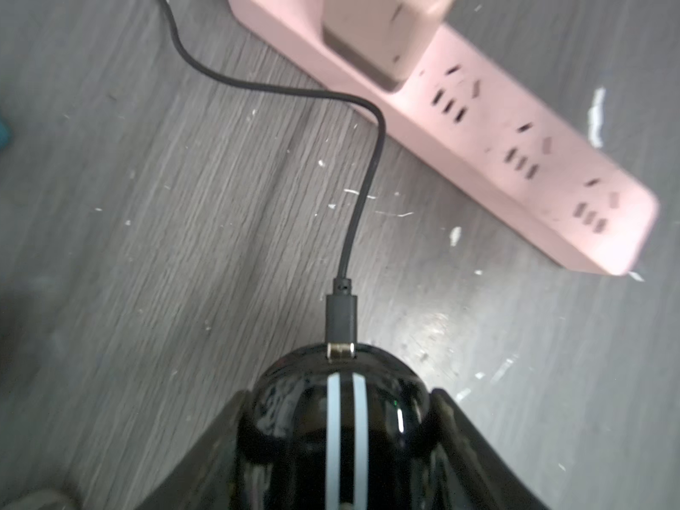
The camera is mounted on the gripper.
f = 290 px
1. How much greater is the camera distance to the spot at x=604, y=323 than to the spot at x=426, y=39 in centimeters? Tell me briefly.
Measured from the camera, the spot at x=604, y=323 sits behind the spot at x=426, y=39 by 7.5 centimeters.
